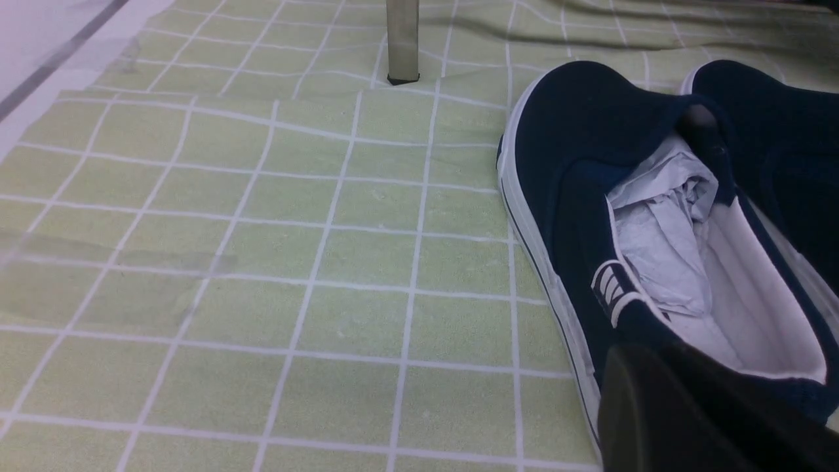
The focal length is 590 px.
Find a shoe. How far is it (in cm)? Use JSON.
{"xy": [735, 300], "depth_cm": 23.5}
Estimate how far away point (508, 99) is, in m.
0.40
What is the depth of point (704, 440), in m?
0.09
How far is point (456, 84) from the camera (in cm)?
41.3
